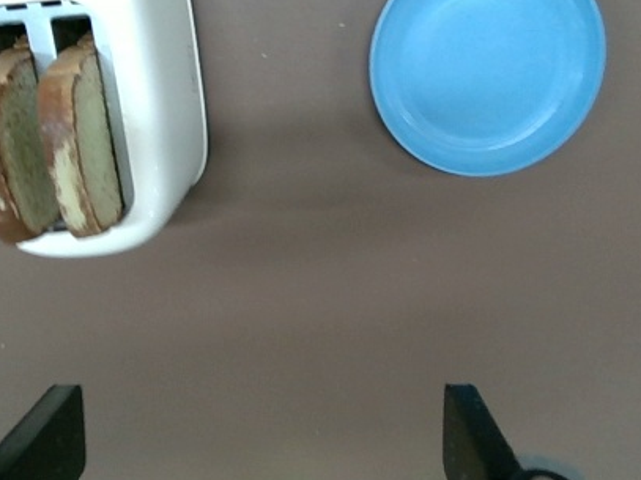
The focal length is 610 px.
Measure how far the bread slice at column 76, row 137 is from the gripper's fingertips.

Roughly 215 millimetres.

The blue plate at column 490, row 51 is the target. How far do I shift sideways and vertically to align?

Approximately 172 millimetres right and 131 millimetres up.

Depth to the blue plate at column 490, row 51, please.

Around 532 millimetres.

